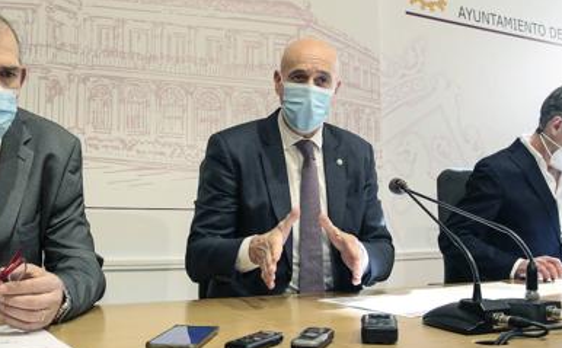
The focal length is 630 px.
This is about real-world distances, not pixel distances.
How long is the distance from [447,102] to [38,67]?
8.12ft

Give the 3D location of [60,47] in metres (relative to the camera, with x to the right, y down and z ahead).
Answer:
(-0.93, -0.54, 2.58)

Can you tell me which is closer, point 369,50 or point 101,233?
point 101,233

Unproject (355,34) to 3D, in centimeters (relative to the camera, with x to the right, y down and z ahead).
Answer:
(42, -78, 346)

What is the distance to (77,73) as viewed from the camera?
8.58ft

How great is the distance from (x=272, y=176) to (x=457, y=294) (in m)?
0.64

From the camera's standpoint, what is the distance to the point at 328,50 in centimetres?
210

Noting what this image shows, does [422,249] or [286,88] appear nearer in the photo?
[286,88]

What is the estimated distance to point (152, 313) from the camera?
1.38 metres

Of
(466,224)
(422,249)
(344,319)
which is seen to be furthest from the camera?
(422,249)

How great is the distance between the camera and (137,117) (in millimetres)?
2757

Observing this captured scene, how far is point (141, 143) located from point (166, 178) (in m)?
0.20

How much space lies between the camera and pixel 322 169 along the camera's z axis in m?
2.06

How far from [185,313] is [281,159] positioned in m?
0.74

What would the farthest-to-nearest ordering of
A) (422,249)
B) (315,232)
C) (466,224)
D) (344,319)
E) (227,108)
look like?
(422,249) → (227,108) → (466,224) → (315,232) → (344,319)

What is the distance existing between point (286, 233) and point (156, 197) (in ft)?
4.37

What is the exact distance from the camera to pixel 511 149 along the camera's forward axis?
2.72 m

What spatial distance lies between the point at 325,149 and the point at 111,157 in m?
1.08

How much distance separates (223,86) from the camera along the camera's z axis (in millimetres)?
2999

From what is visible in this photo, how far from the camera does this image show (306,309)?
4.82 feet

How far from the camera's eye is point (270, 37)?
3141mm

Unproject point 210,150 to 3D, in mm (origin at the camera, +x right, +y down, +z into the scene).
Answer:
(-229, -76, 2012)

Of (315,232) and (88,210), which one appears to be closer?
(315,232)
